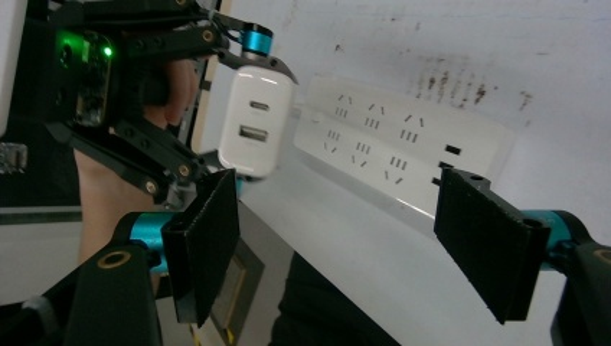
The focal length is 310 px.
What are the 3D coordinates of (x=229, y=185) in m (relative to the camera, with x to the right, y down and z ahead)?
(-0.022, 0.004, 0.094)

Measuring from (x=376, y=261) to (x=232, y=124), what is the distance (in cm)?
22.8

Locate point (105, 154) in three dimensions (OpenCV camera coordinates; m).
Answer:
(-0.110, -0.010, 0.172)

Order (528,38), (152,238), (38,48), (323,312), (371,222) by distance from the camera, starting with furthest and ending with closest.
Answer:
(323,312) → (371,222) → (528,38) → (38,48) → (152,238)

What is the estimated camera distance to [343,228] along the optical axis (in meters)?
0.36

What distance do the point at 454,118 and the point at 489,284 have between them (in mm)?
195

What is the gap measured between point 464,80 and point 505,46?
0.04 meters

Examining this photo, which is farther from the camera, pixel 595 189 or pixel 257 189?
pixel 257 189

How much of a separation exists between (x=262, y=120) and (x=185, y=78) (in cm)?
8.7

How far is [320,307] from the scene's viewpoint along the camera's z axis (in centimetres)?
38.8

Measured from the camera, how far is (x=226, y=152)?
6.43 inches

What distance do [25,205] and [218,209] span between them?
2.42 m

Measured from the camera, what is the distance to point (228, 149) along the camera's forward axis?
0.16 m

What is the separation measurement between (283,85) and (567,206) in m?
0.21

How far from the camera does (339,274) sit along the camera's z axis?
0.36 m

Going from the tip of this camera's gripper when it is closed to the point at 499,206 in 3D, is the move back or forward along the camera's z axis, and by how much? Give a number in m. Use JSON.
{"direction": "back", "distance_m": 0.038}

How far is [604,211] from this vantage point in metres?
0.20

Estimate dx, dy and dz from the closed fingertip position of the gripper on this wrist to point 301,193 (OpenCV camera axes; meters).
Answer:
(-0.013, 0.021, 0.297)

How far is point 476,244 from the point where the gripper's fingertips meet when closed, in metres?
0.05

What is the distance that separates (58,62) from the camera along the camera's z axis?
145 millimetres

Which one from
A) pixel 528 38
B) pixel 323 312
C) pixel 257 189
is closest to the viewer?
pixel 528 38

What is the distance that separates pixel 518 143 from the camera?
238 millimetres

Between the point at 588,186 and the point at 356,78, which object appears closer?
the point at 588,186

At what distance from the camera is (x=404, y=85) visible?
311 mm

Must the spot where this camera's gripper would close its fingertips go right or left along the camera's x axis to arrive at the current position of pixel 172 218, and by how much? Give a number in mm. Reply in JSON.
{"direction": "left", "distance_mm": 41}

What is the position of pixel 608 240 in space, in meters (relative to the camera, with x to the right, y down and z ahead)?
(0.194, 0.043, 0.200)

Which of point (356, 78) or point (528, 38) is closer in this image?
point (528, 38)
